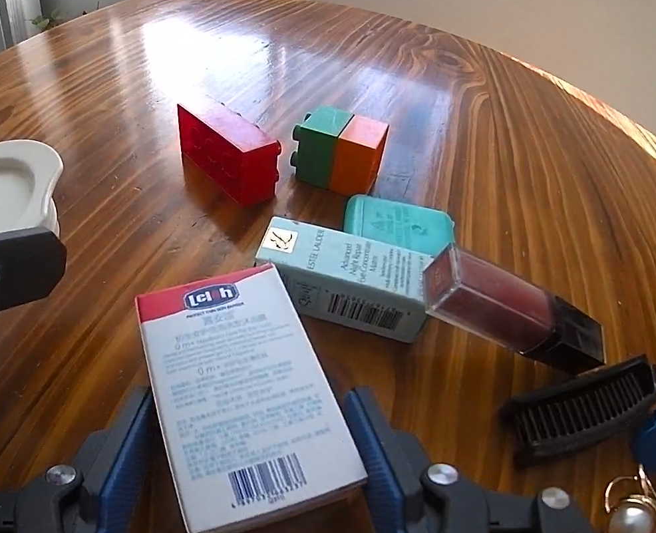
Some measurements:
Looking at this photo, is the spot at pixel (221, 28) or the spot at pixel (462, 382) farther from where the picture was taken?

The spot at pixel (221, 28)

Need depth of the spot at pixel (155, 38) from the camera. Give it in inches.

14.3 inches

Estimate depth: the spot at pixel (527, 474). Give it in inches.

4.8 inches

Tell me the distance from the viewpoint to the spot at pixel (501, 92). Give it in inches.

15.3 inches

Say whether the spot at pixel (392, 180) is located less than 20 inches from the camera that shot this. Yes or no?

Yes

